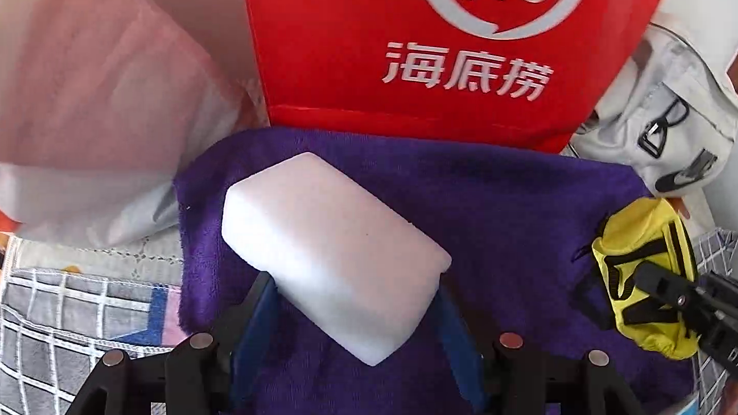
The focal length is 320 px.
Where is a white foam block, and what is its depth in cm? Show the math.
Pixel: (335, 252)
Edge pixels: (242, 180), (421, 320)
Size in the image = sqrt((421 - 242)^2 + (320 - 180)^2) = 227 px
Actual size ≈ 8.0 cm
Distance from the camera = focal length * actual size / size in the image = 320 * 8.0 / 227 = 11.3 cm
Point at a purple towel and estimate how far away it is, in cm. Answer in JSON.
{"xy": [489, 211], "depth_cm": 20.6}
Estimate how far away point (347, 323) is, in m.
0.099
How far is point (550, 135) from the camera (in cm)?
19.5
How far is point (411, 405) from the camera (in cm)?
14.3
